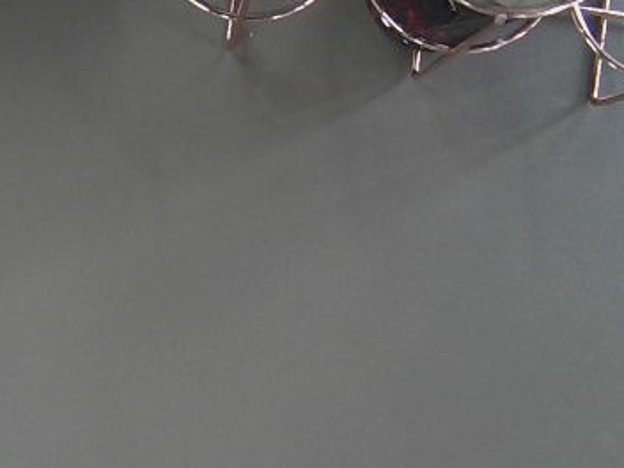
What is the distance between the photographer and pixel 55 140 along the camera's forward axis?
1.241ft

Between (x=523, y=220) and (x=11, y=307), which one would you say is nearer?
(x=11, y=307)

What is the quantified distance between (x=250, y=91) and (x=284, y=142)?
29 millimetres

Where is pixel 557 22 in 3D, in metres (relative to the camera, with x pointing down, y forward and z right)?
(-0.103, 0.414, 0.118)

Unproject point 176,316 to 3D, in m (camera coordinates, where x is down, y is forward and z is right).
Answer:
(0.039, 0.387, -0.064)

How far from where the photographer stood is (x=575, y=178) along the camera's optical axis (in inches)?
16.33

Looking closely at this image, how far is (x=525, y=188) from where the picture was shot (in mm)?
411

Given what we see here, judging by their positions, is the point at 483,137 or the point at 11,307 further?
the point at 483,137

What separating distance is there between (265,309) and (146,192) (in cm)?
7.9

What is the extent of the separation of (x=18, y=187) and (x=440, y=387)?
223 mm

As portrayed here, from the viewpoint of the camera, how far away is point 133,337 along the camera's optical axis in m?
0.38

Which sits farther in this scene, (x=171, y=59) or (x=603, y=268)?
(x=603, y=268)

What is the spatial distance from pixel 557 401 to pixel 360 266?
117mm

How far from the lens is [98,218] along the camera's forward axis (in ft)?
1.25

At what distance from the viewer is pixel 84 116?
0.38 m

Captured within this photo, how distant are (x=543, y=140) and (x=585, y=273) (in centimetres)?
6.8

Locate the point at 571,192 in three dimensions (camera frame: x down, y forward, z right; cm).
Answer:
(-2.0, 41.5, 12.5)

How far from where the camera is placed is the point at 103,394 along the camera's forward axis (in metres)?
0.38

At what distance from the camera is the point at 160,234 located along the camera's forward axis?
1.264 ft

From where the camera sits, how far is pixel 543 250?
0.41 meters

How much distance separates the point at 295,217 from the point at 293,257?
0.02 metres
